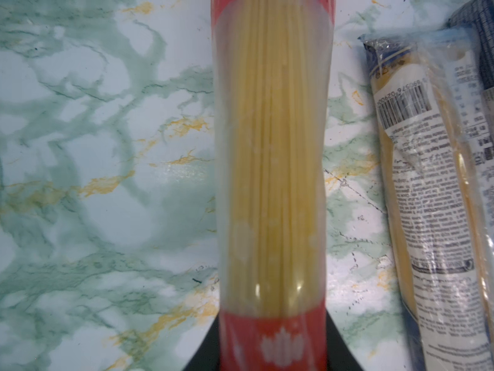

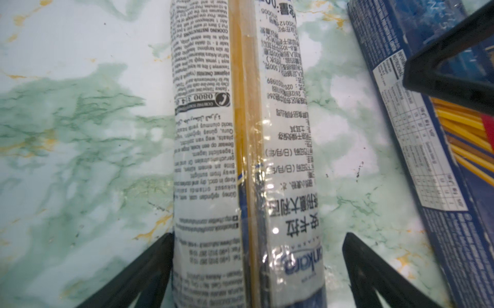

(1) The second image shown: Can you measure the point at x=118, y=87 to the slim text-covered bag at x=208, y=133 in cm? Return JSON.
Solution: {"estimate_cm": 7.7}
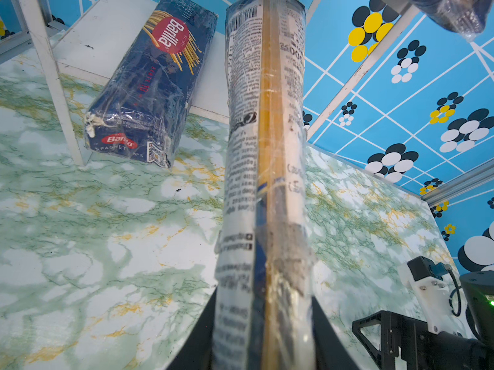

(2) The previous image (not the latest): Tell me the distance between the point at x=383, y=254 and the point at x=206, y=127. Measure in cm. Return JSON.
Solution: {"estimate_cm": 13.9}
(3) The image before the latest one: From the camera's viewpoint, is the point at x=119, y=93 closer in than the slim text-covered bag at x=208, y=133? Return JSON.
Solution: {"estimate": false}
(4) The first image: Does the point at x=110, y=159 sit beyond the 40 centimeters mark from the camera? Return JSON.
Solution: {"estimate": false}
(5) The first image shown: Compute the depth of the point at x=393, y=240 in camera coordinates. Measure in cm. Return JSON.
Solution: {"estimate_cm": 14.4}
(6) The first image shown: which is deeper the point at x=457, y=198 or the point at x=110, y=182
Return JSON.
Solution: {"estimate": "point at x=110, y=182"}
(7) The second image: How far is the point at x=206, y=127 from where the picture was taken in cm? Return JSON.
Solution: {"estimate_cm": 8.1}
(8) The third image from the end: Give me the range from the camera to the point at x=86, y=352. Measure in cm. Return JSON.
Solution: {"estimate_cm": 16.0}
